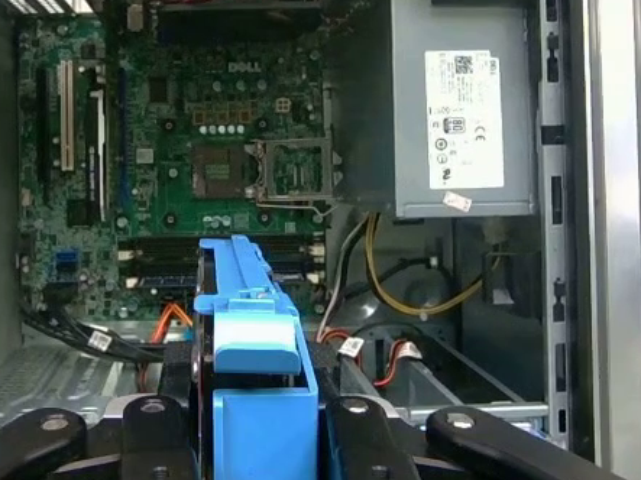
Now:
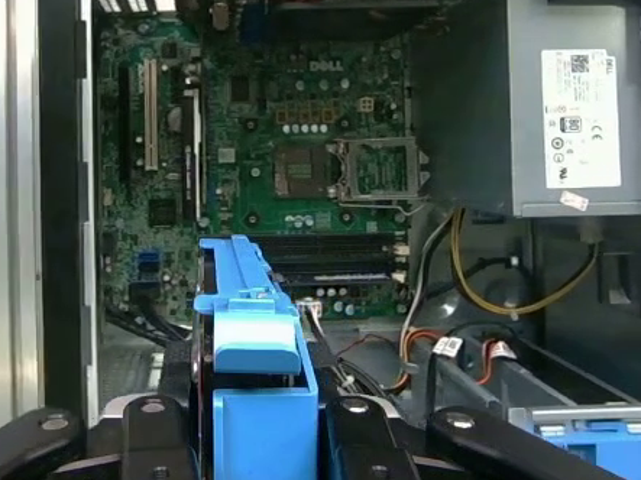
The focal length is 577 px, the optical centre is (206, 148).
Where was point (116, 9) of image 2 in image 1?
[32, 10]
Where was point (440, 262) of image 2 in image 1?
[358, 262]
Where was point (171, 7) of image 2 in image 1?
[87, 9]
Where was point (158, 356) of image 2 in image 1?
[72, 355]
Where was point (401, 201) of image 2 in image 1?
[318, 202]
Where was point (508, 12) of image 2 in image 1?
[392, 13]
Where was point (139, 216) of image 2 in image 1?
[58, 216]
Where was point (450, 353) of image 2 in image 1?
[352, 353]
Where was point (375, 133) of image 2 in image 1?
[293, 134]
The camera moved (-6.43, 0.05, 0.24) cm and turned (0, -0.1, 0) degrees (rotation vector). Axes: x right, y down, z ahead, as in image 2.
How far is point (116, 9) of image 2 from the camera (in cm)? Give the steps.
Same point in image 1: (32, 10)
Lens distortion: small
With the camera's turn undone = (32, 10) rotated by (0, 0.1, 0) degrees = (33, 10)
Shift in x = 33 - 116 = -83 px
Pixels from centre = 33 - 206 = -173 px
Depth = (focal length × move right - pixels from centre × move ahead) / shift = (577 × (-6.43) - (-173) × 0.24) / (-83) = (-3710.11 - (-41.52)) / (-83) = -3668.59 / (-83) = 44.2 cm
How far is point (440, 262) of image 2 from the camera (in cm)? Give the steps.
Same point in image 1: (358, 262)
Lens distortion: small
With the camera's turn undone = (358, 262) rotated by (0, 0.1, 0) degrees = (359, 262)
Shift in x = 359 - 440 = -81 px
Pixels from centre = 359 - 206 = 153 px
Depth = (focal length × move right - pixels from centre × move ahead) / shift = (577 × (-6.43) - 153 × 0.24) / (-81) = (-3710.11 - 36.72) / (-81) = -3746.83 / (-81) = 46.3 cm
